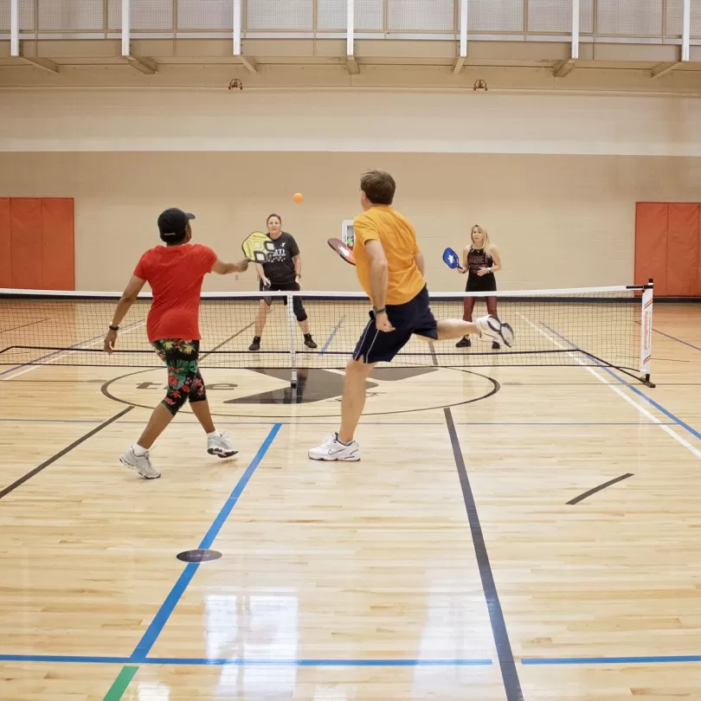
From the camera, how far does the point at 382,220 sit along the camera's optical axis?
217 inches

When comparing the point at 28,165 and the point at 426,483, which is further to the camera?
the point at 28,165

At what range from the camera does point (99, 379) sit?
9.76 m

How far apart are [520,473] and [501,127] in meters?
15.8

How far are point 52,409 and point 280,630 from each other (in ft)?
17.0

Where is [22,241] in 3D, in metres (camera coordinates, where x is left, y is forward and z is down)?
(7.92, 21.19, -2.64)

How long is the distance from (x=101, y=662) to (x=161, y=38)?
17312 mm

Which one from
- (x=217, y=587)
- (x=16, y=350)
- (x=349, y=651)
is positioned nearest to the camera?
(x=349, y=651)

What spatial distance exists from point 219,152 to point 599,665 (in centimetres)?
1871

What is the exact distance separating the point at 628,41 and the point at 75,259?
13411 millimetres

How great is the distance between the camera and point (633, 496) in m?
5.33

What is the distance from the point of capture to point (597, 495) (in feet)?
17.5

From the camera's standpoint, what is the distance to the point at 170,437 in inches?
273

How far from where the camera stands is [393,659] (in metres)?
3.21

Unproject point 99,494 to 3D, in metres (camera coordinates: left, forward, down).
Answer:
(1.53, 5.35, 0.88)

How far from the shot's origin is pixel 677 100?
2030 cm

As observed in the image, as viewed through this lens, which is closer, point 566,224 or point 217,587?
point 217,587

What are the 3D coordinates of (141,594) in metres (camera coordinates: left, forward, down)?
(0.91, 3.81, 1.06)

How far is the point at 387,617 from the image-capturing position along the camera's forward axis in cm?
358

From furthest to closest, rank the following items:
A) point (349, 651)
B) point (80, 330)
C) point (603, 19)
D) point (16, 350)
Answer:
point (603, 19) → point (80, 330) → point (16, 350) → point (349, 651)

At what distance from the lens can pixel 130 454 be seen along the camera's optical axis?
570 cm

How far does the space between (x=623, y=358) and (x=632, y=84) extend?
1103 centimetres
